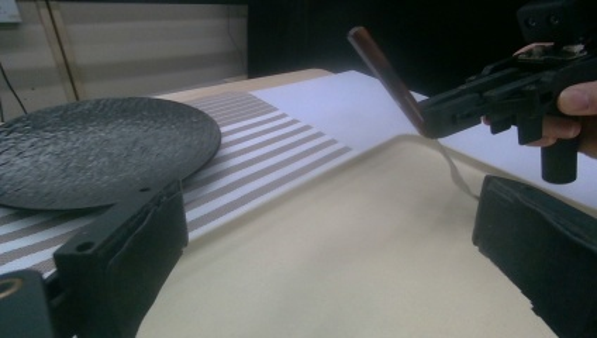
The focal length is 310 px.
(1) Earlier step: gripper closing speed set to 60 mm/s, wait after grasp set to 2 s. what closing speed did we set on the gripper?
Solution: The gripper closing speed was set to 60 mm/s.
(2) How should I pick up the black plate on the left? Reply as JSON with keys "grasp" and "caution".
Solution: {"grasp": "pinch the rim from the side", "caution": "keep it level and lift slowly so it doesn't slip"}
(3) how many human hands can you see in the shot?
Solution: There is one hand visible, at the right edge.
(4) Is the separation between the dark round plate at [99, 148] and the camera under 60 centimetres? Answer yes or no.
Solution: yes
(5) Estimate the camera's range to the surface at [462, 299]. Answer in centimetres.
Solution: 21.2 centimetres
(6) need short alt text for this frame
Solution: Table with black plate and hand-held gripper
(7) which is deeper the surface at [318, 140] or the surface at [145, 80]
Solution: the surface at [145, 80]
